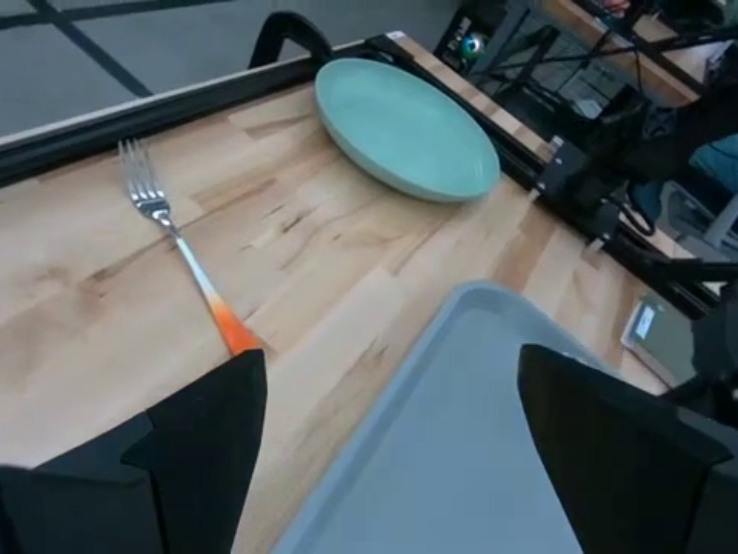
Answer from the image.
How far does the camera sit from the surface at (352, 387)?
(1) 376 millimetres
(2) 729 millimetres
1
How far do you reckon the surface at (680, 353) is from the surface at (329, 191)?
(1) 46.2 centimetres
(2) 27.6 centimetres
1
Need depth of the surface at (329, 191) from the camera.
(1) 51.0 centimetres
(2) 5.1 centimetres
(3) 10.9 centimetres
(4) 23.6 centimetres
1
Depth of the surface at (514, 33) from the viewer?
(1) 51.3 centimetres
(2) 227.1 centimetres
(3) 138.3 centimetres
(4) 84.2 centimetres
2
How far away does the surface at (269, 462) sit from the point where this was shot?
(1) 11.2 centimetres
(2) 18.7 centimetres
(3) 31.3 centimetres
3
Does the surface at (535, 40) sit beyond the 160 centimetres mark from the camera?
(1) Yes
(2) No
1
